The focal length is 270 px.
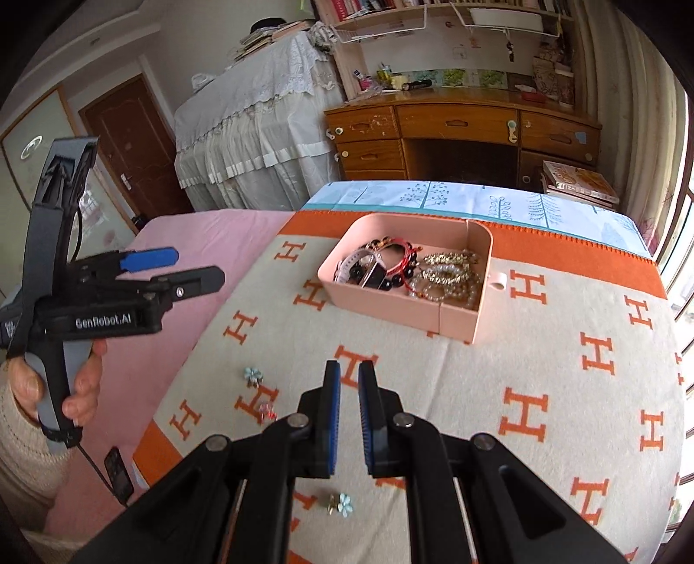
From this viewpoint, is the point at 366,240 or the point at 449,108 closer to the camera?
the point at 366,240

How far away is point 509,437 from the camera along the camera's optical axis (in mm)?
169

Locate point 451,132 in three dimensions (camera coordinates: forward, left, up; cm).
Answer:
(82.9, -40.5, 65.1)

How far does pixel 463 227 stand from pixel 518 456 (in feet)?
0.82

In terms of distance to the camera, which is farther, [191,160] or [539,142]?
[191,160]

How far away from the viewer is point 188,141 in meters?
1.52

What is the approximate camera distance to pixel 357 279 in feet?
1.05

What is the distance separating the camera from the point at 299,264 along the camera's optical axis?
1.275ft

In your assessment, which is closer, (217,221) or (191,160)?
(217,221)

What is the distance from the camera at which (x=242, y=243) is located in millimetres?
743

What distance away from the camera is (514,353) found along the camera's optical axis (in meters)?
0.21

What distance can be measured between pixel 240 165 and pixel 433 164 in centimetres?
108.2

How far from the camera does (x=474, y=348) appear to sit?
0.23m

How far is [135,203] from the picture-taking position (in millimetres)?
2138

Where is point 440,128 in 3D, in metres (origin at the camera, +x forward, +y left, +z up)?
(0.839, -0.365, 0.671)

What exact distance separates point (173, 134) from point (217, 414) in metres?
3.47

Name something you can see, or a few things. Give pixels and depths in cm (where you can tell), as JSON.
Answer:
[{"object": "small black remote", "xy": [118, 473]}, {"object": "pink box", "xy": [391, 304], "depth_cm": 25.4}]

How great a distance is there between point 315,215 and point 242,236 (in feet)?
1.33
